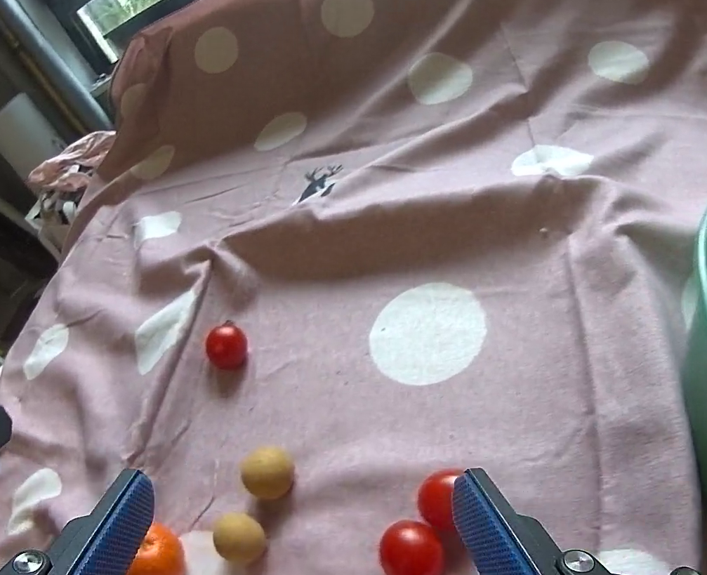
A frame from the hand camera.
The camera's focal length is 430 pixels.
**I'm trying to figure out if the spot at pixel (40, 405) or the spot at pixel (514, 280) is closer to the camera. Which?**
the spot at pixel (514, 280)

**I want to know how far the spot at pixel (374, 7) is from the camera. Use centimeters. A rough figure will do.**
about 45 centimeters

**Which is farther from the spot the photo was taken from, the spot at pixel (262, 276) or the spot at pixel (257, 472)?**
the spot at pixel (262, 276)

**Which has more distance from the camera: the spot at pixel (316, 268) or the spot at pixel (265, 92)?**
the spot at pixel (265, 92)

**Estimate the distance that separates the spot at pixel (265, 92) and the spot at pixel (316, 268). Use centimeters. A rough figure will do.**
about 33 centimeters

